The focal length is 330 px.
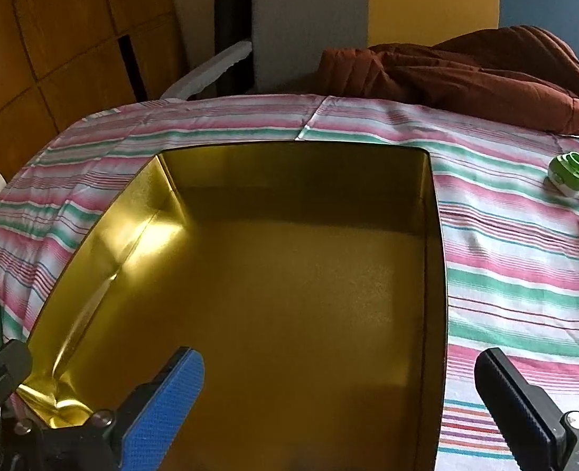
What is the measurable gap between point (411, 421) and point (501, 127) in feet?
1.324

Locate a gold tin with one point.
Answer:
(439, 254)

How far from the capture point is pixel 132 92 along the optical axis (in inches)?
42.36

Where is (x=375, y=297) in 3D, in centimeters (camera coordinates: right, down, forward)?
(6.0, 4.3, 22.0)

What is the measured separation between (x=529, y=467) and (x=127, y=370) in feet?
0.818

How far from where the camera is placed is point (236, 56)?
2.890ft

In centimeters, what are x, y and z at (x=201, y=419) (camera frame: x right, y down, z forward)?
(-6.1, 11.6, 18.1)

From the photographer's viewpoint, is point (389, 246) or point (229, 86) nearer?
point (389, 246)

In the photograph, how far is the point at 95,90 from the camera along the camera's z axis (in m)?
0.907

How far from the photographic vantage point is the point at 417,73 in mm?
410

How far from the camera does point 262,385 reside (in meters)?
0.192

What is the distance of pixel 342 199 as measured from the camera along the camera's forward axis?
29.4cm

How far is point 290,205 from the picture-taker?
301 mm

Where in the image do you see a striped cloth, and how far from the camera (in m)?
(500, 286), 0.205 m

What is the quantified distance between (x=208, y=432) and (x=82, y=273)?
171mm

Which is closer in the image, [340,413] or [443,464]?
[443,464]

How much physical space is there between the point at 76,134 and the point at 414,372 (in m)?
0.818

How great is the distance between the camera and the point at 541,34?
15.22 inches

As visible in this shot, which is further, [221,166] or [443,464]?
[221,166]
